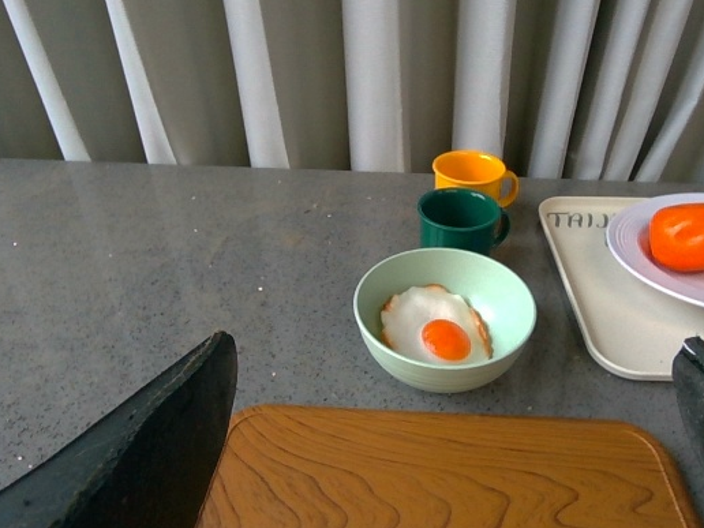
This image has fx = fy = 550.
To bring the jaws onto the wooden board near (313, 480) vertically in the wrist view, the gripper should travel 0.21 m down.
Distance from the fingertips to the fried egg near (431, 325): 0.32 m.
The approach-axis offset between the TCP and the orange near (692, 236) is 0.33 m.
